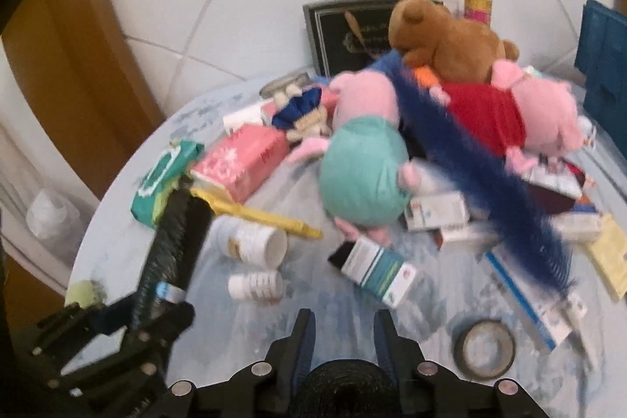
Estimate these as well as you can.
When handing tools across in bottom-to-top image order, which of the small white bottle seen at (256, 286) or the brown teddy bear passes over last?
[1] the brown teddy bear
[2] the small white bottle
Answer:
[1]
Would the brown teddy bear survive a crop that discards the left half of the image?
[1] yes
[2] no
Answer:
[1]
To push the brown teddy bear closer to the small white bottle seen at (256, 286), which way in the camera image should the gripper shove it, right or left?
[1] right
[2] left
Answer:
[2]
